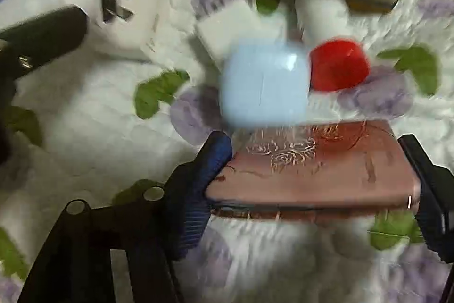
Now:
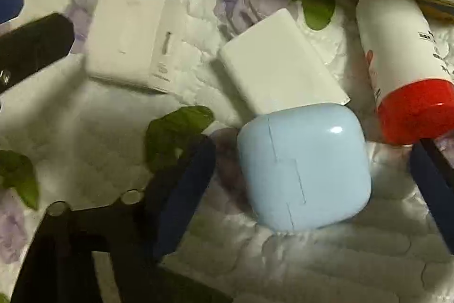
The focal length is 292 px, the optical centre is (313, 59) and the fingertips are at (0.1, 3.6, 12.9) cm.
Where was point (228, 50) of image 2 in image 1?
[202, 26]
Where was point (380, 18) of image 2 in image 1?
[310, 4]
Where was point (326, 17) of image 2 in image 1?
[272, 7]
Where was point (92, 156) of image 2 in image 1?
[90, 110]
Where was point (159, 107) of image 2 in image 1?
[146, 73]
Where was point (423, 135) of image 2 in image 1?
[341, 84]
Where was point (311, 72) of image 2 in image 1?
[259, 39]
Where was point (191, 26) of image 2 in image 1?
[172, 14]
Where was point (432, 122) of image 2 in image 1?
[346, 74]
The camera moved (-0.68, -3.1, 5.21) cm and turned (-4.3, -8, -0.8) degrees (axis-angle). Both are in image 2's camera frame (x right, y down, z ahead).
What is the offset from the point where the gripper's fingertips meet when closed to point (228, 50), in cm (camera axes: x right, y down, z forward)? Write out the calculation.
In image 1: (202, 26)
Lens distortion: small
With the camera's turn undone = (202, 26) rotated by (4.3, 8, 0.8) degrees = (246, 4)
Parallax in y = 4 - 50 = -46 px
Pixels from centre = 4 - 59 = -55 px
Depth = (focal length · move down - pixels from centre · move ahead) / parallax = (292 · (-3.1) - (-55) · 5.21) / (-46) = (-905.2 - (-286.55)) / (-46) = -618.65 / (-46) = 13.4 cm
Right of the camera = (x - centre x) · depth / focal length = (228 - 313) · 13.4 / 292 = -3.9 cm
Down from the camera = (y - centre y) · depth / focal length = (50 - 59) · 13.4 / 292 = -0.4 cm
Offset = (right, down, depth) - fingertips = (-3.9, -0.4, 13.4) - (0.1, 3.6, 12.9) = (-4.0, -4.0, 0.5) cm
If I closed now, would that point be between the fingertips? no
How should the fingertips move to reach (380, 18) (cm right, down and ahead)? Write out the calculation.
In image 1: (310, 4)
Lens distortion: small
With the camera's turn undone = (310, 4) rotated by (4.3, 8, 0.8) degrees = (352, -19)
Parallax in y = -19 - 18 = -37 px
Pixels from centre = -19 - 59 = -78 px
Depth = (focal length · move down - pixels from centre · move ahead) / parallax = (292 · (-3.1) - (-78) · 5.21) / (-37) = (-905.2 - (-406.38)) / (-37) = -498.82 / (-37) = 13.5 cm
Right of the camera = (x - centre x) · depth / focal length = (380 - 313) · 13.5 / 292 = 3.1 cm
Down from the camera = (y - centre y) · depth / focal length = (18 - 59) · 13.5 / 292 = -1.9 cm
Offset = (right, down, depth) - fingertips = (3.1, -1.9, 13.5) - (0.1, 3.6, 12.9) = (3.0, -5.5, 0.6) cm
If I closed now, would that point be between the fingertips? no
